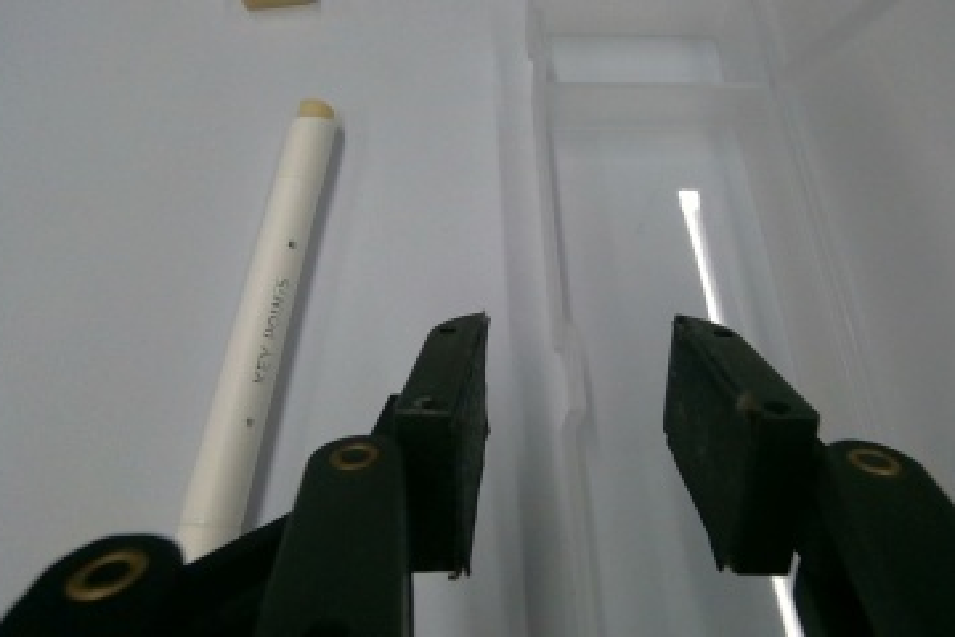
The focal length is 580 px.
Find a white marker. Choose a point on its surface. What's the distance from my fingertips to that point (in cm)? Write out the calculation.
Where the fingertips would meet: at (567, 352), depth ≈ 11.2 cm
White marker: at (216, 492), depth ≈ 12.9 cm
Forward = object depth - fingertip depth = 12.9 - 11.2 = 1.7 cm
Right of the fingertips ≈ -7.8 cm
Down from the fingertips ≈ 3.3 cm
Distance = sqrt(forward^2 + right^2 + down^2) = sqrt(1.7^2 + (-7.8)^2 + 3.3^2) = 8.6 cm
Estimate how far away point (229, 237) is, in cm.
16.4
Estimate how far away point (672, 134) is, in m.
0.188
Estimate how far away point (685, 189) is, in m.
0.180
